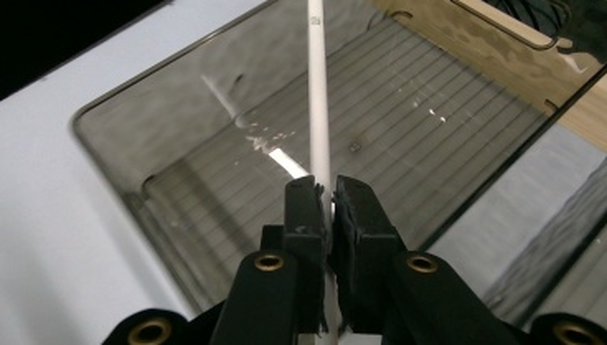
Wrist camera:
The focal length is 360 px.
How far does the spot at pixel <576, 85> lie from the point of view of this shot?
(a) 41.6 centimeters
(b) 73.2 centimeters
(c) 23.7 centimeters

c

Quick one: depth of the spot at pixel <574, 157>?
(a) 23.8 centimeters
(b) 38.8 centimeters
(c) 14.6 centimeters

a

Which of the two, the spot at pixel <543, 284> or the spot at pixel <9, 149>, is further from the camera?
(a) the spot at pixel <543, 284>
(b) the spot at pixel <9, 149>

b

